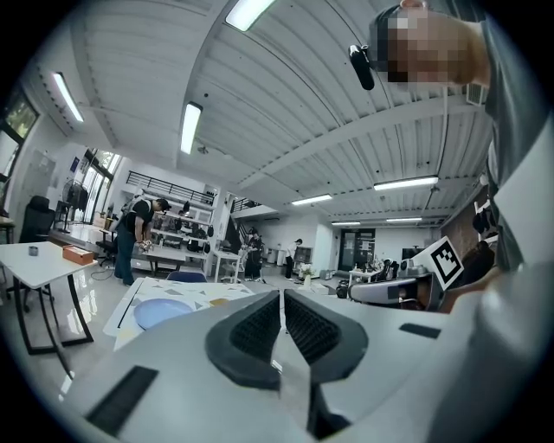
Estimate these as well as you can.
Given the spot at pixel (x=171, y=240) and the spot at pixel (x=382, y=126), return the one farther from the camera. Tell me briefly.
The spot at pixel (x=171, y=240), by depth.

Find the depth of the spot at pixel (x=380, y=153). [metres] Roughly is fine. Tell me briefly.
Roughly 1.7 meters from the viewpoint.

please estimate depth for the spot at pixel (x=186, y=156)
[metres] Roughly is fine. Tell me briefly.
Around 2.6 meters.

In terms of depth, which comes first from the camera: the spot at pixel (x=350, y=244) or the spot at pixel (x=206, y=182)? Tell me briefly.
The spot at pixel (x=206, y=182), by the look of it.

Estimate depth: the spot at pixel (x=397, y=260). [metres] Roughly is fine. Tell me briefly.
4.1 meters.

